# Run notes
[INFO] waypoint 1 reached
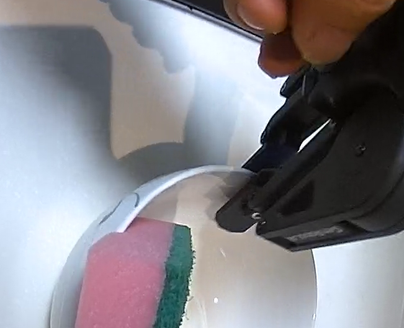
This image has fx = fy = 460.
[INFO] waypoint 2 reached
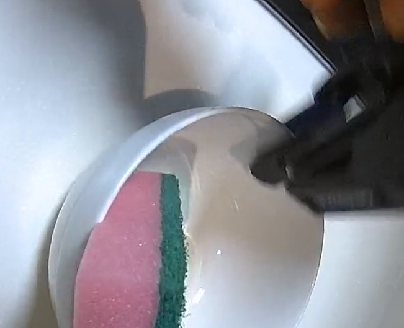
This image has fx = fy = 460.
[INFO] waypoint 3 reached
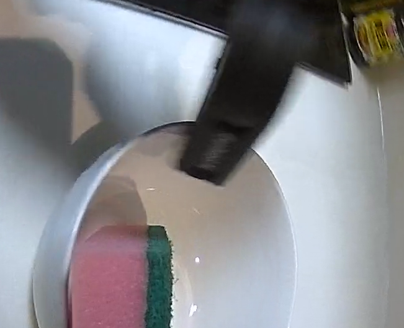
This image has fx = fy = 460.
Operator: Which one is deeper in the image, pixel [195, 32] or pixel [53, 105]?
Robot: pixel [195, 32]
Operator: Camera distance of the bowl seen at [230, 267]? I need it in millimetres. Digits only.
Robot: 253
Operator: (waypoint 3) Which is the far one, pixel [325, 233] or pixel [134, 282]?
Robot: pixel [325, 233]
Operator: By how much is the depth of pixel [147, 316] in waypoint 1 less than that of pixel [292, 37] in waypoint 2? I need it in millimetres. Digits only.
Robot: 253
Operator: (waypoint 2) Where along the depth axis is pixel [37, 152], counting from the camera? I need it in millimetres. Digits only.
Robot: 237
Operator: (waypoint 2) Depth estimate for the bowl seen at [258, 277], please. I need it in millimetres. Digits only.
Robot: 257
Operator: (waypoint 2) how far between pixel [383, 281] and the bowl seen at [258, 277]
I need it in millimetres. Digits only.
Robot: 392
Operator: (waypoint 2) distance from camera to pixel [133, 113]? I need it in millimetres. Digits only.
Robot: 275
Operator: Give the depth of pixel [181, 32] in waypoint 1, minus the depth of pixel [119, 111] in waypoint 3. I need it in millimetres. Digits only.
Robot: 60
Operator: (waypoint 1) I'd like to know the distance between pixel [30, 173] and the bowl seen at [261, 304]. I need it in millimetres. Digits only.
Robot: 149
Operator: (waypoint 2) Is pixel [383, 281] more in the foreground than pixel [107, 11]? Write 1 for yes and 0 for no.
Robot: 0
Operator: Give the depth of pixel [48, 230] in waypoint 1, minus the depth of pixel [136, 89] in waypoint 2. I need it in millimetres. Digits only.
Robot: -54
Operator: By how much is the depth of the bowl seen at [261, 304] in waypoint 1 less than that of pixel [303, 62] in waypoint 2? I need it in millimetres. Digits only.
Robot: 125
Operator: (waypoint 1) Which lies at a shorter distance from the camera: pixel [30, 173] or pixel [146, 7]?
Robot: pixel [30, 173]
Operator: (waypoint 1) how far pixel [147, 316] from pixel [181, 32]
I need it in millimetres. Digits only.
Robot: 212
